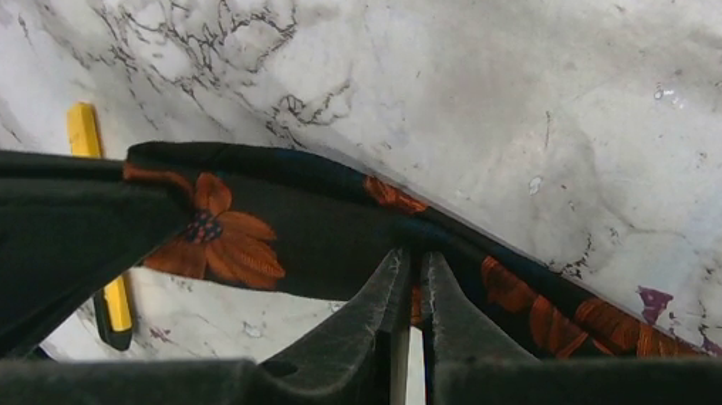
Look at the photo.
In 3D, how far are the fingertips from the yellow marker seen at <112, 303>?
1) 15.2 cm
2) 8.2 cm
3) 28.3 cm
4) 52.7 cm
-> 1)
